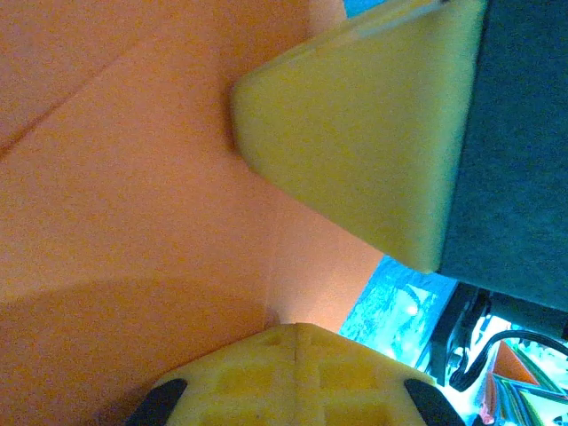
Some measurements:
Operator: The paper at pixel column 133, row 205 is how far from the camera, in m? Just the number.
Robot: 0.054
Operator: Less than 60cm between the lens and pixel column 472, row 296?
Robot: yes
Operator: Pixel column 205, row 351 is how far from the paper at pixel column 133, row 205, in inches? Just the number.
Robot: 1.5
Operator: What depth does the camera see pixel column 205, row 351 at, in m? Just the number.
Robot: 0.074
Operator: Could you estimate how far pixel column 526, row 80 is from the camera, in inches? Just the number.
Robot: 1.4
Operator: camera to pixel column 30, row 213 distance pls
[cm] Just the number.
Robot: 4.4
